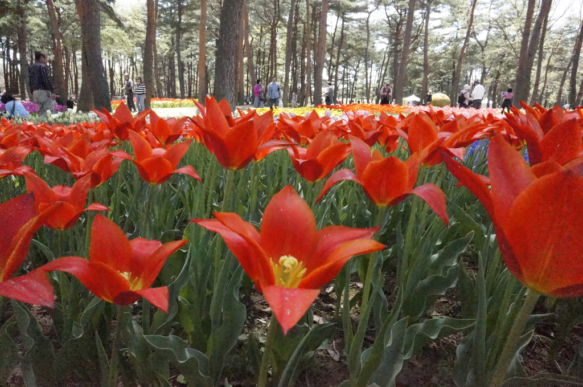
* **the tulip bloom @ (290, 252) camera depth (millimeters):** 306
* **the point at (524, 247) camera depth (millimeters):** 294
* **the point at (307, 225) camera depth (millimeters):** 306
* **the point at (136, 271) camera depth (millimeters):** 308
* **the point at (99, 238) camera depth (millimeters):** 306
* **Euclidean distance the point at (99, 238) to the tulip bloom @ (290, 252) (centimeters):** 11.9
